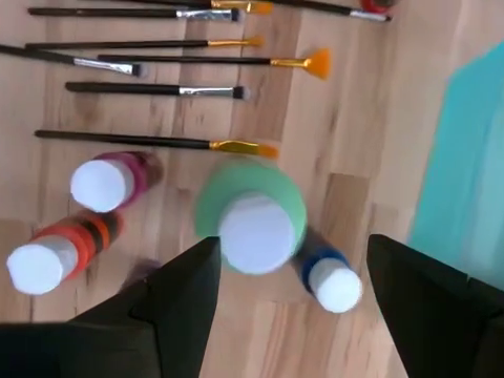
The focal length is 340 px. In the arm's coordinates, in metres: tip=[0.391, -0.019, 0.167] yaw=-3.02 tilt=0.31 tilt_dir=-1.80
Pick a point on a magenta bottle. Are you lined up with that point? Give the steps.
Magenta bottle: pixel (108, 181)
Going straight down, the gripper lands at: (294, 238)
Gap right in the picture ≈ -0.084 m
Gap up in the picture ≈ 0.018 m
Picture right, in the arm's axes = (cos(yaw), sin(yaw)) = (cos(-3.02), sin(-3.02)) = (-0.993, -0.121)
Picture up, in the arm's axes = (-sin(yaw), cos(yaw)) = (0.121, -0.993)
Move = gap right · picture right + gap up · picture up = -0.084 · (-0.993, -0.121) + 0.018 · (0.121, -0.993) = (0.086, -0.008) m
Goal = tip + move = (0.391, -0.019) + (0.086, -0.008) = (0.477, -0.027) m
Distance to move = √(0.086² + (-0.008)²) = 0.086 m
Lined up (within 0.02 m)? 0.086 ≥ 0.02, so no
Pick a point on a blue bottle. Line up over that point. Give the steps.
Blue bottle: pixel (329, 276)
Going straight down, the gripper lands at: (294, 238)
Gap right in the picture ≈ 0.033 m
Gap up in the picture ≈ -0.037 m
Picture right, in the arm's axes = (cos(yaw), sin(yaw)) = (cos(-3.02), sin(-3.02)) = (-0.993, -0.121)
Picture up, in the arm's axes = (-sin(yaw), cos(yaw)) = (0.121, -0.993)
Move = gap right · picture right + gap up · picture up = 0.033 · (-0.993, -0.121) + (-0.037) · (0.121, -0.993) = (-0.037, 0.033) m
Goal = tip + move = (0.391, -0.019) + (-0.037, 0.033) = (0.354, 0.014) m
Distance to move = √((-0.037)² + 0.033²) = 0.050 m
Already lined up (within 0.02 m)? 0.050 ≥ 0.02, so no
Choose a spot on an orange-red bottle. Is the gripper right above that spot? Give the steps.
Orange-red bottle: pixel (54, 255)
Going straight down, the gripper lands at: (294, 238)
Gap right in the picture ≈ -0.113 m
Gap up in the picture ≈ -0.020 m
Picture right, in the arm's axes = (cos(yaw), sin(yaw)) = (cos(-3.02), sin(-3.02)) = (-0.993, -0.121)
Picture up, in the arm's axes = (-sin(yaw), cos(yaw)) = (0.121, -0.993)
Move = gap right · picture right + gap up · picture up = -0.113 · (-0.993, -0.121) + (-0.020) · (0.121, -0.993) = (0.110, 0.034) m
Goal = tip + move = (0.391, -0.019) + (0.110, 0.034) = (0.501, 0.015) m
Distance to move = √(0.110² + 0.034²) = 0.115 m
Lined up (within 0.02 m)? 0.115 ≥ 0.02, so no
